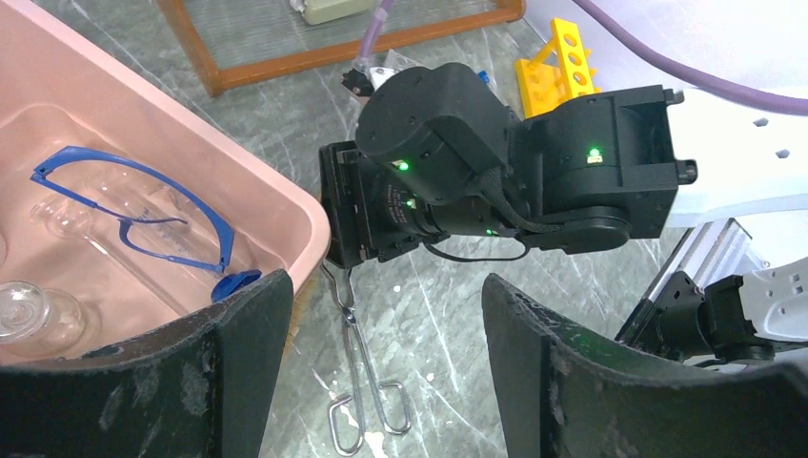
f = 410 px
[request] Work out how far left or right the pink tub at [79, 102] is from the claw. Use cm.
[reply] left 24.7 cm
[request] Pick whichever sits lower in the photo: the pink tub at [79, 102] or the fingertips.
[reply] the fingertips
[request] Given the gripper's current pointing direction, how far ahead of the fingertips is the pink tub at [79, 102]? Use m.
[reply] 0.194 m
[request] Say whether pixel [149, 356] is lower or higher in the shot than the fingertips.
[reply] lower
